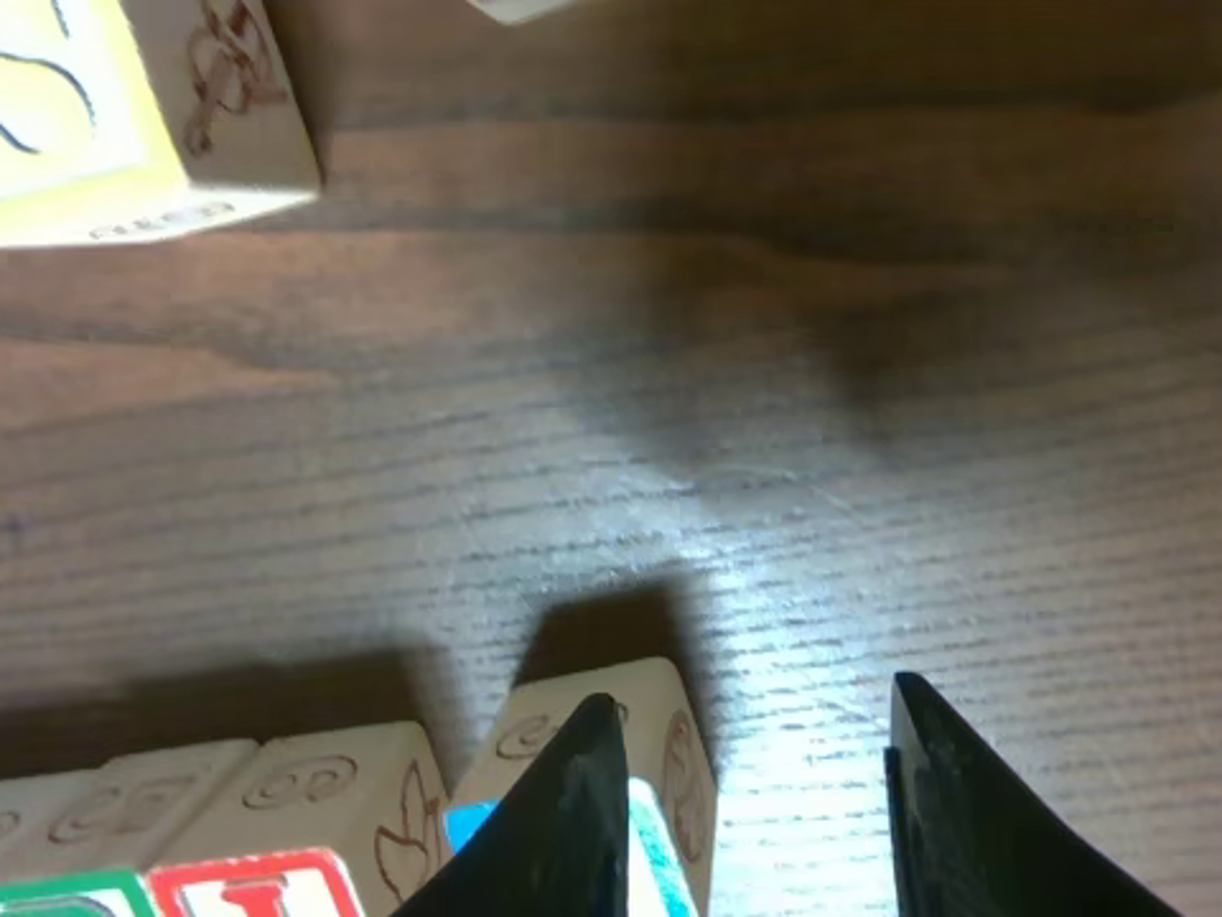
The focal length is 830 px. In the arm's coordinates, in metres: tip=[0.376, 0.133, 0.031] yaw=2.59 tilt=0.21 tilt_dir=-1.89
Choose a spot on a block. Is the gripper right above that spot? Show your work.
Block: at (115, 128)
Spot straight below the gripper: (744, 614)
Error right in the picture ≈ -0.068 m
Error up in the picture ≈ 0.070 m
Picture right, in the arm's axes = (cos(yaw), sin(yaw)) = (cos(2.59), sin(2.59)) = (-0.852, 0.524)
Picture up, in the arm's axes = (-sin(yaw), cos(yaw)) = (-0.524, -0.852)
Move = error right × picture right + error up × picture up = -0.068 × (-0.852, 0.524) + 0.070 × (-0.524, -0.852) = (0.021, -0.095) m
Goal = tip + move = (0.376, 0.133) + (0.021, -0.095) = (0.397, 0.038) m
Distance to move = √(0.021² + (-0.095)²) = 0.097 m
Lined up (within 0.02 m)? 0.097 ≥ 0.02, so no
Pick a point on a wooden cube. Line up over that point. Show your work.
Wooden cube: at (670, 773)
Spot straight below the gripper: (744, 614)
Error right in the picture ≈ -0.010 m
Error up in the picture ≈ -0.018 m
Picture right, in the arm's axes = (cos(yaw), sin(yaw)) = (cos(2.59), sin(2.59)) = (-0.852, 0.524)
Picture up, in the arm's axes = (-sin(yaw), cos(yaw)) = (-0.524, -0.852)
Move = error right × picture right + error up × picture up = -0.010 × (-0.852, 0.524) + (-0.018) × (-0.524, -0.852) = (0.018, 0.010) m
Goal = tip + move = (0.376, 0.133) + (0.018, 0.010) = (0.394, 0.143) m
Distance to move = √(0.018² + 0.010²) = 0.021 m
Lined up to begin with (within 0.02 m)? 0.021 ≥ 0.02, so no
